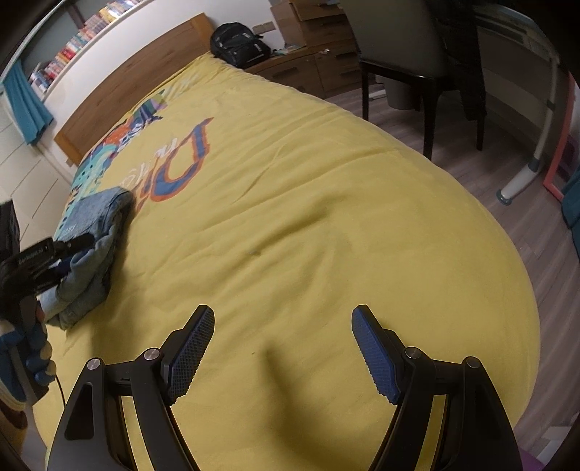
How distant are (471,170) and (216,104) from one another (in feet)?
3.385

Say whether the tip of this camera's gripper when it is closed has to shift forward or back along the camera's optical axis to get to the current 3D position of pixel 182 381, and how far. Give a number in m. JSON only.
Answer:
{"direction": "back", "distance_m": 0.058}

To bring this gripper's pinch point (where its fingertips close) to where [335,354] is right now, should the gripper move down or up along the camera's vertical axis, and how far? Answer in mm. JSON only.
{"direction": "down", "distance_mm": 34}

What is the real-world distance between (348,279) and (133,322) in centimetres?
23.8

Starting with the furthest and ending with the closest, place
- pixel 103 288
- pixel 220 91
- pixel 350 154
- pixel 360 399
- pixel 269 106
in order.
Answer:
pixel 220 91
pixel 269 106
pixel 103 288
pixel 350 154
pixel 360 399

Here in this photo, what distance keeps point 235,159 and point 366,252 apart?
220 millimetres

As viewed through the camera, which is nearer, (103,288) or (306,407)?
(306,407)

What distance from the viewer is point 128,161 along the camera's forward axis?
0.577 meters

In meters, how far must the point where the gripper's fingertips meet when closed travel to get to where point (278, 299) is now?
0.037

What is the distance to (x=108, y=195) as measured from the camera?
331 mm

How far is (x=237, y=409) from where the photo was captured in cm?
13.2

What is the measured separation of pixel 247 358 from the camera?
0.494 feet

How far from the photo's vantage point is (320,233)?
0.602 ft

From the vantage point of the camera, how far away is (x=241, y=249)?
0.201 metres

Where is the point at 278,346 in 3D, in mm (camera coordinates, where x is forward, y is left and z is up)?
(148, 5, -69)

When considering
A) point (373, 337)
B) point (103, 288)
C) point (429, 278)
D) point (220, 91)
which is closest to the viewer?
point (373, 337)

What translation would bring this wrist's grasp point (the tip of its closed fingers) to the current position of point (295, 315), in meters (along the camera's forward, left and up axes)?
(0.027, -0.006, -0.011)

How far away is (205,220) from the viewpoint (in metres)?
0.240

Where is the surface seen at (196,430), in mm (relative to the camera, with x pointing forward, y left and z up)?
(131, 76, -155)

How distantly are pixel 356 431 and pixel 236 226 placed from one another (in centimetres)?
20.2

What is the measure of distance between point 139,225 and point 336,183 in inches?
11.73

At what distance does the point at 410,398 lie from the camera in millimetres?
50

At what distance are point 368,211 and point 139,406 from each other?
194mm

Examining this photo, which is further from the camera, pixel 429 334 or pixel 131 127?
pixel 131 127

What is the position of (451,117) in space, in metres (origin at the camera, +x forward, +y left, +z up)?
(0.880, -0.974, 0.768)

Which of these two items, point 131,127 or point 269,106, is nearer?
point 269,106

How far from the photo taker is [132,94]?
1048 mm
